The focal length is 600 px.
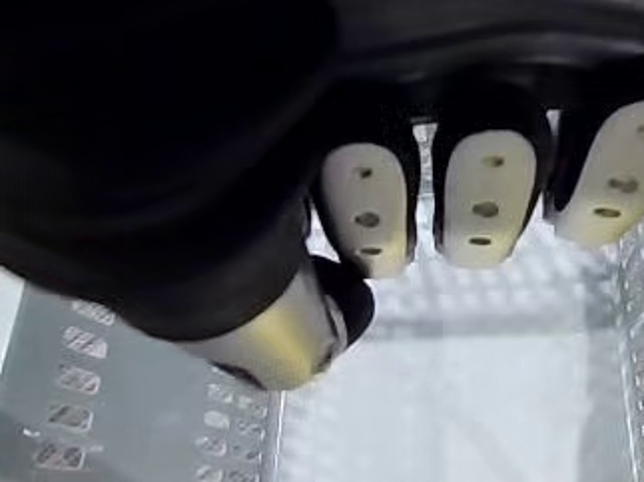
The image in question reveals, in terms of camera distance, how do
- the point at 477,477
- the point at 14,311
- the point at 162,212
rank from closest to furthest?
the point at 162,212 < the point at 14,311 < the point at 477,477

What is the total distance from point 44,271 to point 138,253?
0.035ft

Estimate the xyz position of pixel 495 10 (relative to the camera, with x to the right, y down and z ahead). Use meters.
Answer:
(0.019, -0.025, 0.067)

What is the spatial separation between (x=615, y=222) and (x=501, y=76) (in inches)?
1.36

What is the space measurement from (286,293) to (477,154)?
32 mm

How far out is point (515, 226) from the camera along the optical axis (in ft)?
0.308

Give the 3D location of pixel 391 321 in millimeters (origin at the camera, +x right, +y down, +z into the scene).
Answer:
(41, 47, 344)

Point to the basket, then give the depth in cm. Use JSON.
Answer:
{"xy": [60, 441], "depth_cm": 19.5}

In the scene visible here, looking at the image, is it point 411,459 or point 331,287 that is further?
point 411,459

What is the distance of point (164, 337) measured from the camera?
0.082m

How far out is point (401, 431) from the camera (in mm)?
315

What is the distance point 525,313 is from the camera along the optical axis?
32.7 cm

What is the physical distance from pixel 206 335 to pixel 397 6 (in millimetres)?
47

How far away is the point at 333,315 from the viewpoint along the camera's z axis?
0.337ft

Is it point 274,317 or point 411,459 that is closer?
point 274,317

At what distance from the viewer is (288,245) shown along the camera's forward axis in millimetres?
76

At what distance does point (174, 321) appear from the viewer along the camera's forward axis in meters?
0.076

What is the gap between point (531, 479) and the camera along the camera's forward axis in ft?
0.968
